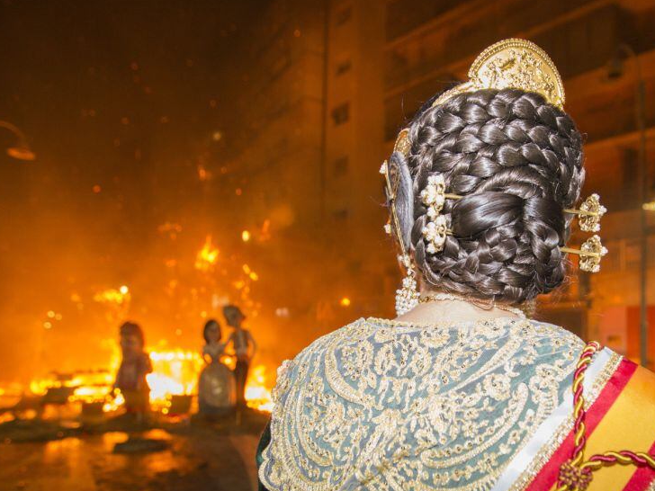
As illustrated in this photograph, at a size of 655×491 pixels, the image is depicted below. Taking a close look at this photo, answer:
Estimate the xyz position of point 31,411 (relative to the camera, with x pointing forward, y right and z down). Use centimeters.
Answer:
(1130, -608, 343)

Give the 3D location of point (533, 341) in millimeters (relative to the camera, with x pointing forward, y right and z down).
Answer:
(1037, 415, 193)

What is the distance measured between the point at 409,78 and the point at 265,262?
12.0 m

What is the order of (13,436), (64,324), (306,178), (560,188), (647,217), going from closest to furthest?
(560,188), (13,436), (647,217), (64,324), (306,178)

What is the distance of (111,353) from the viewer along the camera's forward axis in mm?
24546

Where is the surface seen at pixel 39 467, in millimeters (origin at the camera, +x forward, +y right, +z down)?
(7241, -3805, 2939)

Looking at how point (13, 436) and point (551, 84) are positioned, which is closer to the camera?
point (551, 84)

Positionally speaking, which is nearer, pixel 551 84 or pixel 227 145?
pixel 551 84

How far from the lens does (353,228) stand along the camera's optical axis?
26.5m

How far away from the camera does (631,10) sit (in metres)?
18.7

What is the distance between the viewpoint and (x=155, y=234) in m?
35.1

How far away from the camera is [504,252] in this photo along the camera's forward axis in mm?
1109

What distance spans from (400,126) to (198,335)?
29.9 meters

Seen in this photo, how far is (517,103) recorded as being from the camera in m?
1.16

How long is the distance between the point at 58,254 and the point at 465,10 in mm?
23555

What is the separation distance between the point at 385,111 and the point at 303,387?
2847 centimetres

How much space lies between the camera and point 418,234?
1.23m

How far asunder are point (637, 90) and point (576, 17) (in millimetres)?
3601

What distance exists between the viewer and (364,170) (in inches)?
1131

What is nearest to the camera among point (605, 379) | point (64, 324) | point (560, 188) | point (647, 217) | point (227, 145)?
point (605, 379)

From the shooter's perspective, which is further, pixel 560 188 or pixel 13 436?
pixel 13 436

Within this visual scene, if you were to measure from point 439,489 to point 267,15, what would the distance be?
131 feet

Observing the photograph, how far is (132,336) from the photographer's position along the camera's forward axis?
10.5m
